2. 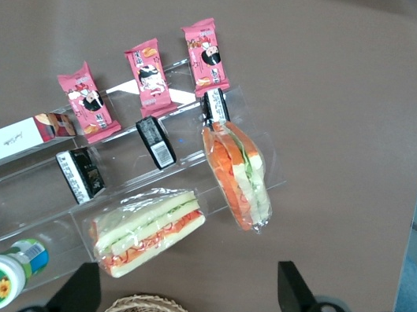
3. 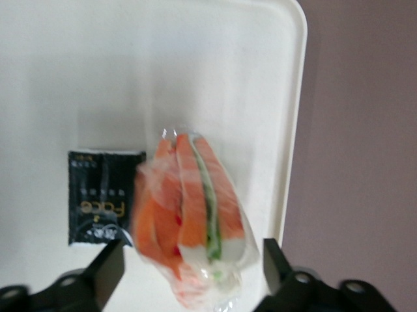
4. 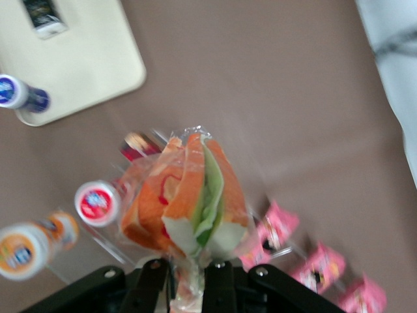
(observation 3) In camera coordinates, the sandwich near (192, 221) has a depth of 143 millimeters.
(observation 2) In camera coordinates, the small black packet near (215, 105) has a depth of 415 millimeters.
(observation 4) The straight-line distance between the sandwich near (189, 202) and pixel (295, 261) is 467 millimeters.
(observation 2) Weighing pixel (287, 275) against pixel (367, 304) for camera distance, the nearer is pixel (287, 275).
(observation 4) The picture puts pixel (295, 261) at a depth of 500 millimeters.
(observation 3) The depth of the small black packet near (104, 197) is 185 millimeters.
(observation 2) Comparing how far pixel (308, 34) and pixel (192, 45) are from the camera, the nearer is pixel (192, 45).
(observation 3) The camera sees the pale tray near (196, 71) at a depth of 204 millimeters.
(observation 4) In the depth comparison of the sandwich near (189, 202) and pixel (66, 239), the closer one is the sandwich near (189, 202).
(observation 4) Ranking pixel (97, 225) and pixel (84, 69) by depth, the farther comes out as pixel (84, 69).
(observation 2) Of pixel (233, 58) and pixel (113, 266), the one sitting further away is pixel (233, 58).
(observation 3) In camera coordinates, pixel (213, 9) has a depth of 201 millimeters.
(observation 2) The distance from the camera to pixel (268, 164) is 571 millimeters.
